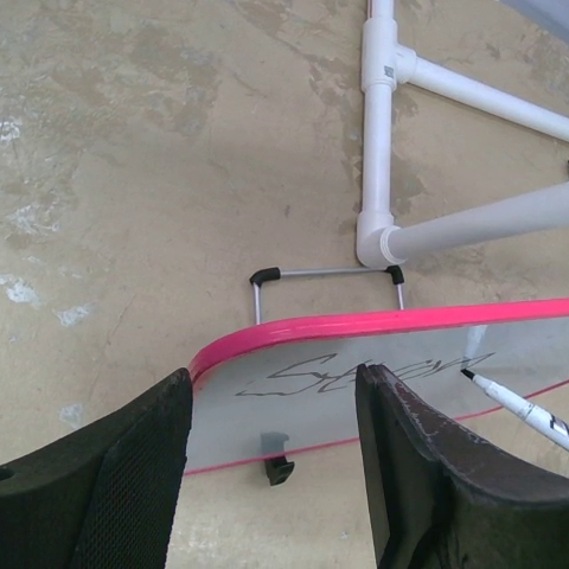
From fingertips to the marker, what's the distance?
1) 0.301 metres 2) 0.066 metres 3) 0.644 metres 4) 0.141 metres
4
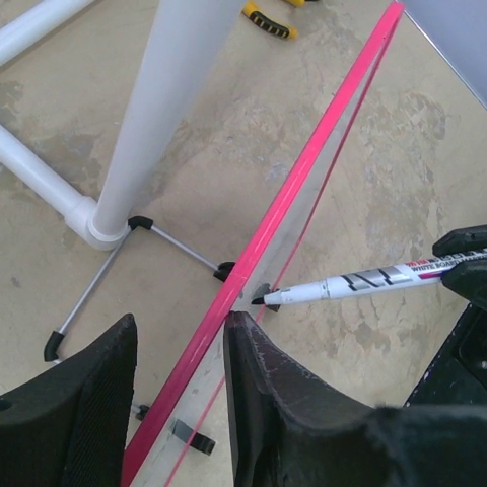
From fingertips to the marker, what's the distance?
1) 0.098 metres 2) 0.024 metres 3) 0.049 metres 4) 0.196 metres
1
